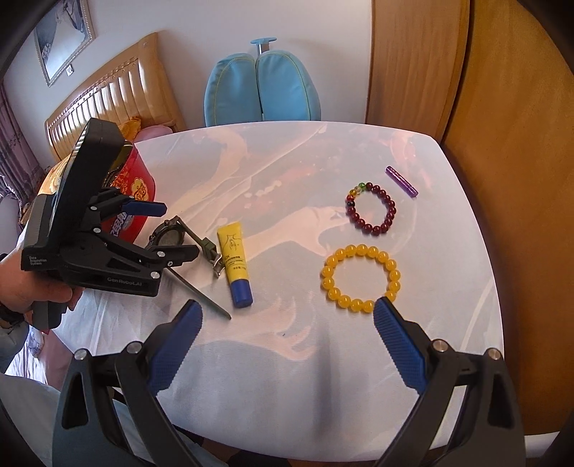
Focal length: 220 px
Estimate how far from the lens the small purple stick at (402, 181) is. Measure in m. 0.263 m
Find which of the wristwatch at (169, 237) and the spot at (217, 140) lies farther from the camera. the spot at (217, 140)
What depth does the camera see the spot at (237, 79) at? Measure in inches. 24.3 in
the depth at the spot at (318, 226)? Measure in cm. 24.3 cm
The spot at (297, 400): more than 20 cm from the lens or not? no
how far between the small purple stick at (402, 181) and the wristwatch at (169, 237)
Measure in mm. 301 mm
